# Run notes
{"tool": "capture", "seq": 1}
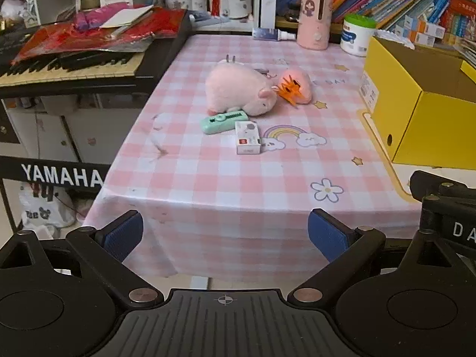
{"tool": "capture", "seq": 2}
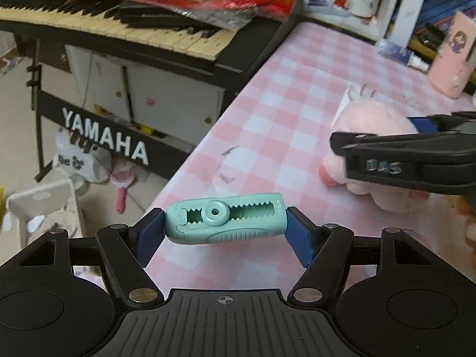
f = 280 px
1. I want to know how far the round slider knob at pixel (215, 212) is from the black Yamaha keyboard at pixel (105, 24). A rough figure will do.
About 46 cm apart.
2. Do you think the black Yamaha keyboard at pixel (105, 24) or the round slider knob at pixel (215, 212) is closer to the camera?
The round slider knob, by the look of it.
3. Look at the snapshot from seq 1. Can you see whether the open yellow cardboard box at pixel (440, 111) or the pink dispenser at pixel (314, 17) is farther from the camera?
It's the pink dispenser.
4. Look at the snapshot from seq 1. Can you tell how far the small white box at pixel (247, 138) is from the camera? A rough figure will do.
Looks like 37 cm.
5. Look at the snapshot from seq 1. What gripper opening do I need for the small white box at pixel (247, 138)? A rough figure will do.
Best guess: 3 cm.
